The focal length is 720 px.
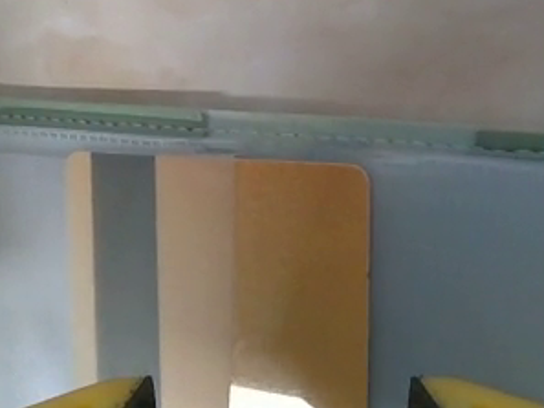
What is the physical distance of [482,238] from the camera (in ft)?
0.35

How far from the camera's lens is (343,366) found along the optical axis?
0.381ft

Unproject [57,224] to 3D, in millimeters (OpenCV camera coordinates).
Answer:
(-41, 4, 138)

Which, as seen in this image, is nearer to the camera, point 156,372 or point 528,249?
point 528,249

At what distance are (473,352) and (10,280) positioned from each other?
90 millimetres

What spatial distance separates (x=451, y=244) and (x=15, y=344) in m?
0.09

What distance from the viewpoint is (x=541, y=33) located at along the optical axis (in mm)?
100

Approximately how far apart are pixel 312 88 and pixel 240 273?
32 millimetres

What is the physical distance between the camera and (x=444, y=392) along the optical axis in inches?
3.37

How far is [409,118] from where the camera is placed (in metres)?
0.11

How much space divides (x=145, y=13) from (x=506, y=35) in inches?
2.41

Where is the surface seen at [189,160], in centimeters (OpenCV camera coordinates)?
(-1.4, -0.8, 12.2)

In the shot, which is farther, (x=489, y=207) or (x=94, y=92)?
(x=94, y=92)

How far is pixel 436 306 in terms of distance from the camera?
110mm

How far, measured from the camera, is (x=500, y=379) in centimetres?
10.8

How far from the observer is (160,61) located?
12.5cm

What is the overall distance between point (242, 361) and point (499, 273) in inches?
1.75

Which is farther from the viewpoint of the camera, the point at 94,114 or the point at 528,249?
the point at 94,114

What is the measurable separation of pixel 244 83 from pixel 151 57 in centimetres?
1.9

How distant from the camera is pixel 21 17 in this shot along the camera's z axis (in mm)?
136

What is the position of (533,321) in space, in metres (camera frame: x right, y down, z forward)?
(0.038, 0.017, 0.105)
